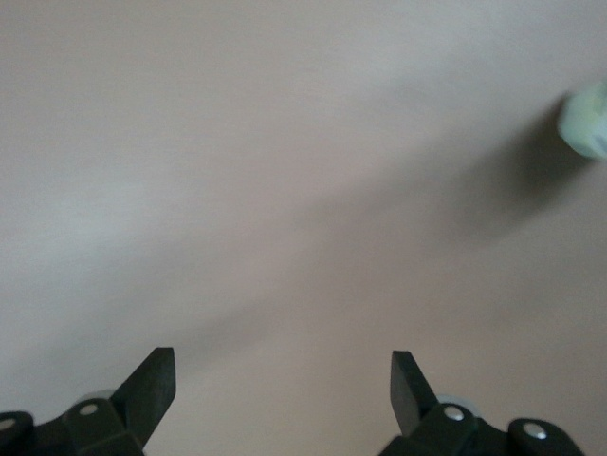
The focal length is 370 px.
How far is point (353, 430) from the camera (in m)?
0.41
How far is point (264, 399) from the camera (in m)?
0.39
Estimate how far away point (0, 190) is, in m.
0.33
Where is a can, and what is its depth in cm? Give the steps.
Pixel: (585, 119)
Edges: (581, 89), (581, 155)
Apparent span = 155 - 89 = 66 px
True span ~ 5.9 cm
Depth = focal length * true span / apparent span = 370 * 5.9 / 66 = 33.1 cm
